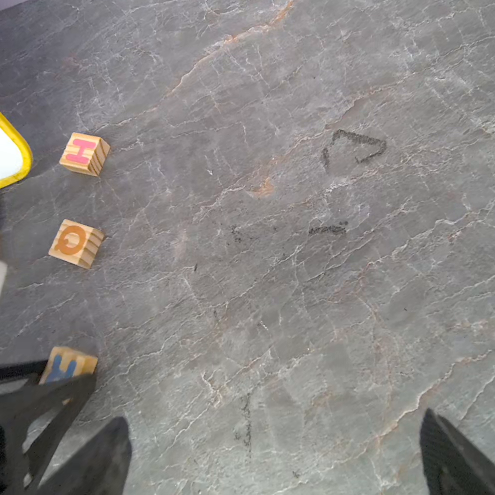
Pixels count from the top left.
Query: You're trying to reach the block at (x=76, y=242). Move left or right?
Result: My answer: left.
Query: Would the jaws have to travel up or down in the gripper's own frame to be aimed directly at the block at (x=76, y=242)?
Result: Go down.
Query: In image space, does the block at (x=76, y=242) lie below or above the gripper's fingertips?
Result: In the picture, the block at (x=76, y=242) is above the gripper's fingertips.
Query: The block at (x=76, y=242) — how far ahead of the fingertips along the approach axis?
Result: It's 17.4 centimetres.
